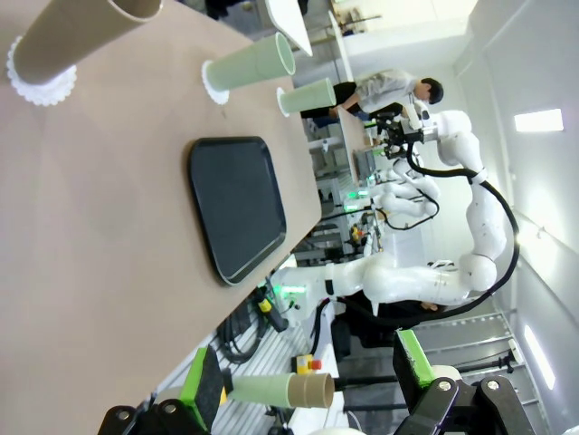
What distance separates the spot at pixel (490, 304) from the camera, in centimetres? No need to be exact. Approximately 400 centimetres
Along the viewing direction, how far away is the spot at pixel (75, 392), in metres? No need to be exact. Approximately 0.25 metres
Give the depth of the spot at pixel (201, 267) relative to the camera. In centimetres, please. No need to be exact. Approximately 51 centimetres
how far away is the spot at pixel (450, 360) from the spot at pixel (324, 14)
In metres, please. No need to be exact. Approximately 4.52 metres
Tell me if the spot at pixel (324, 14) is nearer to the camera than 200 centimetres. No
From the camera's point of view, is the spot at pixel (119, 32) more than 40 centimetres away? No
